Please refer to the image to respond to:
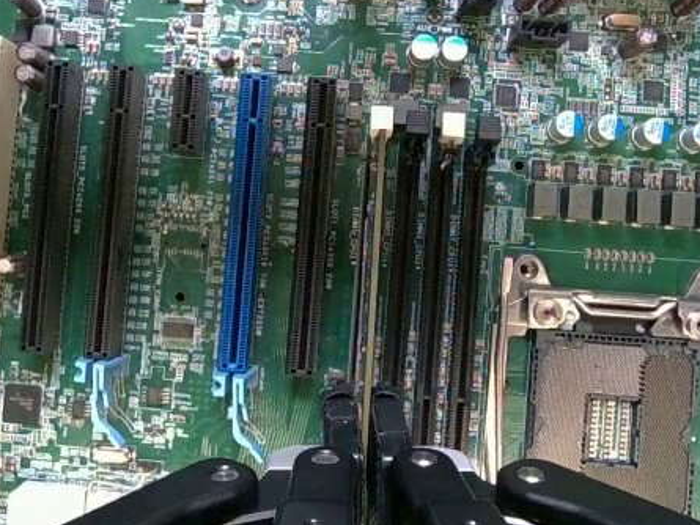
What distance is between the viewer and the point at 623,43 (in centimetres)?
19.4

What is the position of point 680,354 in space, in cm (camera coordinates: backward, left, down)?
(-19.5, -10.0, 2.8)

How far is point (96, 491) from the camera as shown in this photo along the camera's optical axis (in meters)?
0.19

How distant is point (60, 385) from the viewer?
190mm

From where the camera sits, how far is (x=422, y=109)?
0.577ft

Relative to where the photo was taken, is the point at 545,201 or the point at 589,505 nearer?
the point at 589,505

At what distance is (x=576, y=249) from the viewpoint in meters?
0.20

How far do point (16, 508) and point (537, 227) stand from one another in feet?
0.59

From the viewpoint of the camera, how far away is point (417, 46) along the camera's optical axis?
186 mm

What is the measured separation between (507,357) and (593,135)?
7.3cm

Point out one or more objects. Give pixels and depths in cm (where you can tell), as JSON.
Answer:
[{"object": "ram", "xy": [362, 245]}, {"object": "empty processor socket", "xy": [618, 387], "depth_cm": 19.4}]

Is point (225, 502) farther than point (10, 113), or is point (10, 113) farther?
point (10, 113)

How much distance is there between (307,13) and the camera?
0.634 feet

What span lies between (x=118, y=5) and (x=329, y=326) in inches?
4.82

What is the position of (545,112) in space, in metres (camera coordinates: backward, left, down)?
(-0.196, -0.061, -0.047)

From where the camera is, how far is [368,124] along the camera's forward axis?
0.19 metres

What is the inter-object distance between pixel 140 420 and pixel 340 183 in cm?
9.7
